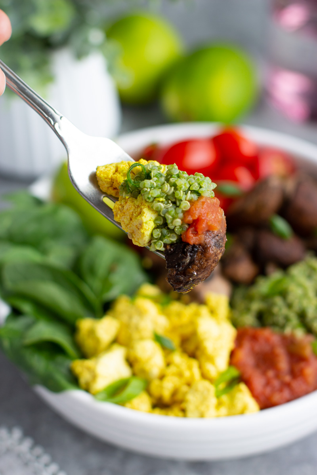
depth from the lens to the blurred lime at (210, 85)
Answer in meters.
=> I'd say 0.427 m.
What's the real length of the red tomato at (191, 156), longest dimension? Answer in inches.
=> That's around 1.3 in.
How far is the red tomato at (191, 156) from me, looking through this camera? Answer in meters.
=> Close to 0.360 m.
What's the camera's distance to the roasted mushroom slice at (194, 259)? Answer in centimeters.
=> I'd say 22.8 cm.
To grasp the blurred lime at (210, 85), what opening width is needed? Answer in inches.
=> Around 1.8 in, I'd say.
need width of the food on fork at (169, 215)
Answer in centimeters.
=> It measures about 3.1 cm.
